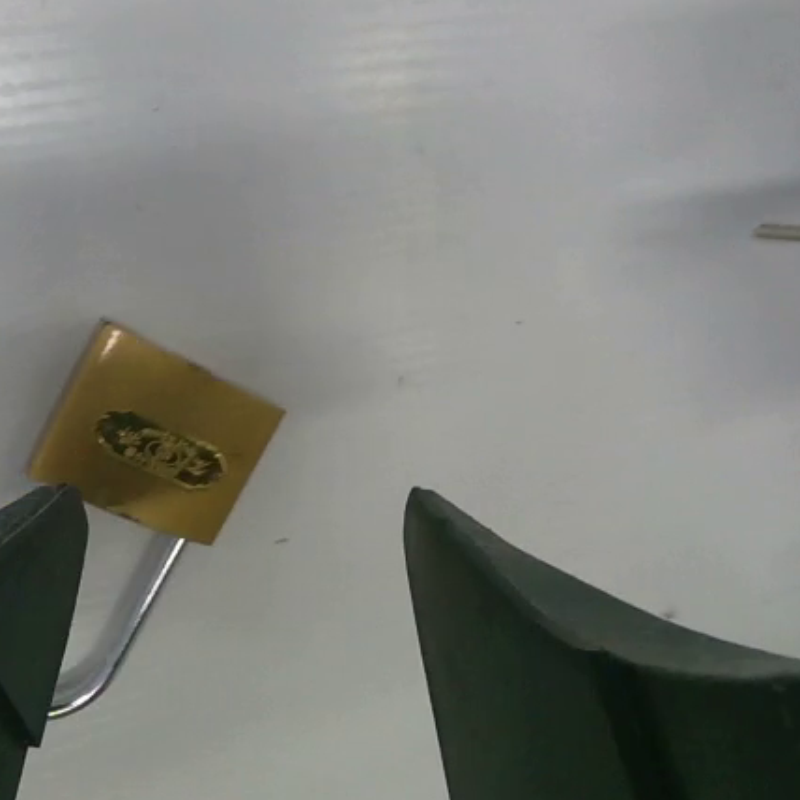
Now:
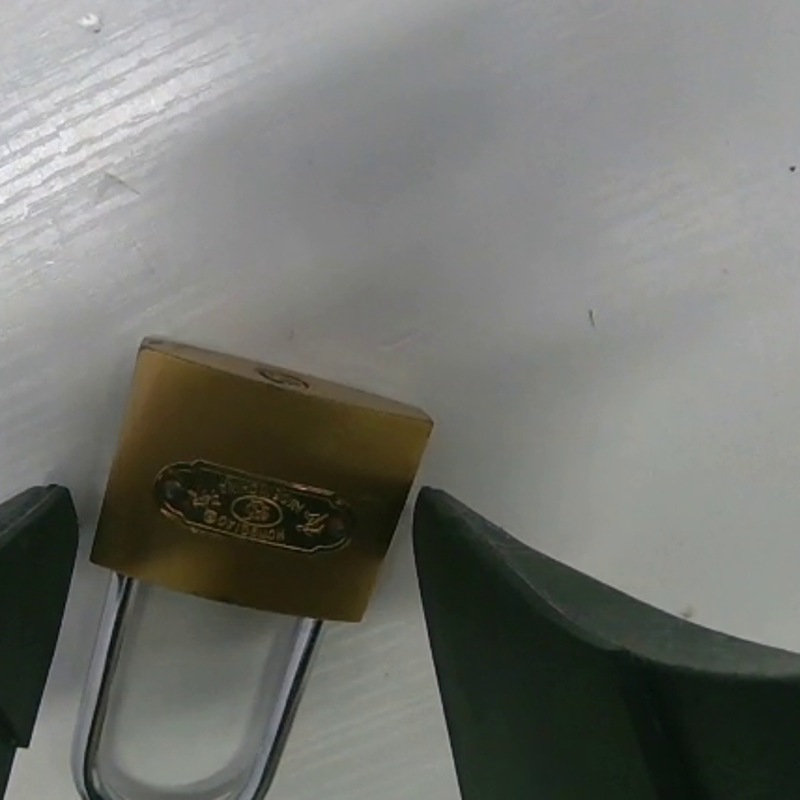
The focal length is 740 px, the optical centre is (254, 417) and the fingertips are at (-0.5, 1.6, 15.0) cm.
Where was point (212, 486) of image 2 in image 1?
[135, 430]
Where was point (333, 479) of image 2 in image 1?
[218, 438]
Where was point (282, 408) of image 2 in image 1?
[194, 383]
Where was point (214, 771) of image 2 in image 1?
[77, 657]
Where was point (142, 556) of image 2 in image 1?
[76, 475]
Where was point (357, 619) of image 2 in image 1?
[209, 543]
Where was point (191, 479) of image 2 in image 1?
[122, 423]
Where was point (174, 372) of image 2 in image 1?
[128, 345]
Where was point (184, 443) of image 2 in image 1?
[127, 393]
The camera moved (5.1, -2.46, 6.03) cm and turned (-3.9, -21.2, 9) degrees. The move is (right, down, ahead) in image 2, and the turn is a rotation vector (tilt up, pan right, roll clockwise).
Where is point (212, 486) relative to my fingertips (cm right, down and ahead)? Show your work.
Match in image 1: (135, 430)
Lens distortion: small
With the camera's turn undone = (135, 430) rotated by (3.9, 21.2, -9) degrees = (411, 376)
Shift in x = 411 − 212 = 199 px
Pixels from centre = 411 − 254 = 157 px
Depth = (focal length × move right − pixels from centre × move ahead) ÷ shift = (740 × 5.1 − 157 × 6.03) ÷ 199 = (3774 − 946.71) ÷ 199 = 2827.29 ÷ 199 = 14.2 cm
Right of the camera = (x − centre x) × depth ÷ focal length = (212 − 254) × 14.2 ÷ 740 = -0.8 cm
Down from the camera = (y − centre y) × depth ÷ focal length = (486 − 417) × 14.2 ÷ 740 = 1.3 cm
From the fingertips = (right, down, depth) − fingertips = (-0.8, 1.3, 14.2) − (-0.5, 1.6, 15.0) = (-0.3, -0.3, -0.8) cm
Would closing now pinch that exact spot? yes
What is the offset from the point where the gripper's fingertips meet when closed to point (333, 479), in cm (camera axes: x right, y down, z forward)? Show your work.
Match in image 1: (218, 438)
Lens distortion: small
With the camera's turn undone = (218, 438) rotated by (3.9, 21.2, -9) degrees = (499, 370)
Shift in x = 499 − 333 = 166 px
Pixels from centre = 499 − 254 = 245 px
Depth = (focal length × move right − pixels from centre × move ahead) ÷ shift = (740 × 5.1 − 245 × 6.03) ÷ 166 = (3774 − 1477.35) ÷ 166 = 2296.65 ÷ 166 = 13.8 cm
Right of the camera = (x − centre x) × depth ÷ focal length = (333 − 254) × 13.8 ÷ 740 = 1.5 cm
Down from the camera = (y − centre y) × depth ÷ focal length = (479 − 417) × 13.8 ÷ 740 = 1.2 cm
From the fingertips = (right, down, depth) − fingertips = (1.5, 1.2, 13.8) − (-0.5, 1.6, 15.0) = (2.0, -0.4, -1.2) cm
Would closing now pinch that exact spot? maybe
